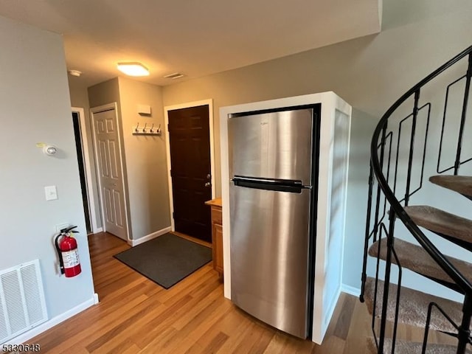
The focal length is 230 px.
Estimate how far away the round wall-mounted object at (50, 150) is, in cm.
183.7
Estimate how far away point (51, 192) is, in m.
1.901
